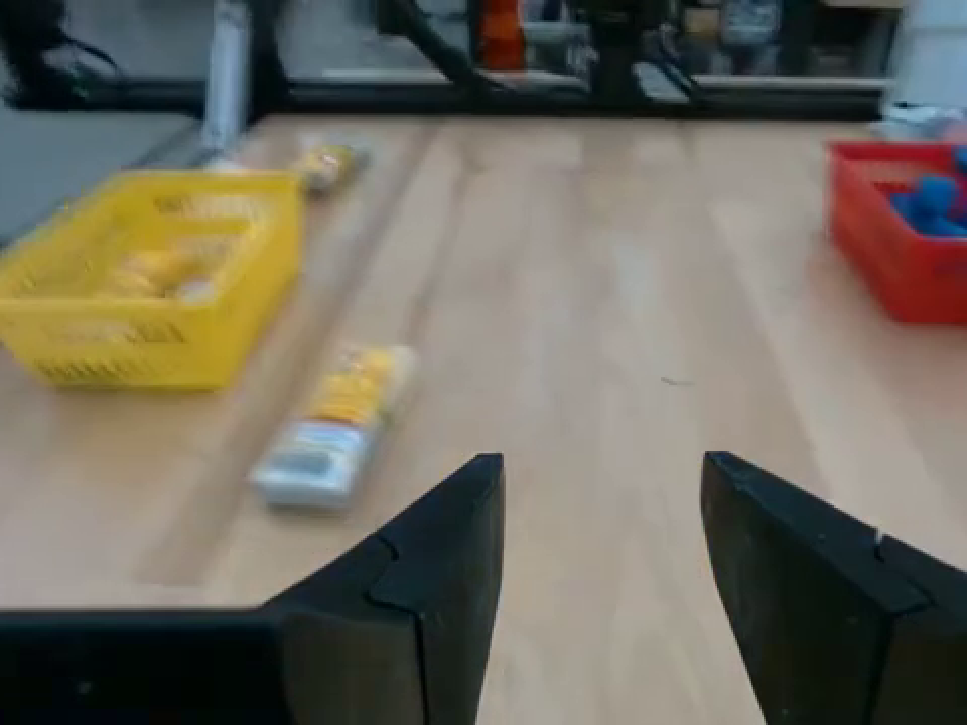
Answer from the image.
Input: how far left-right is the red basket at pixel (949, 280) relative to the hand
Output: 0.205 meters right
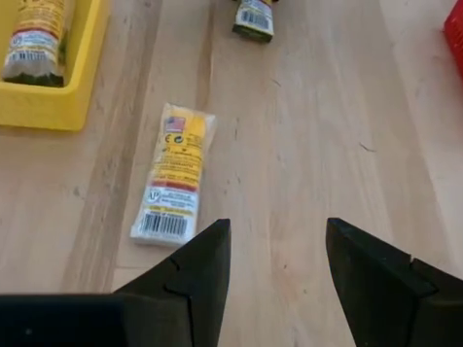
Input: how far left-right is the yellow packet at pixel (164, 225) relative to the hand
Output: 0.059 meters left
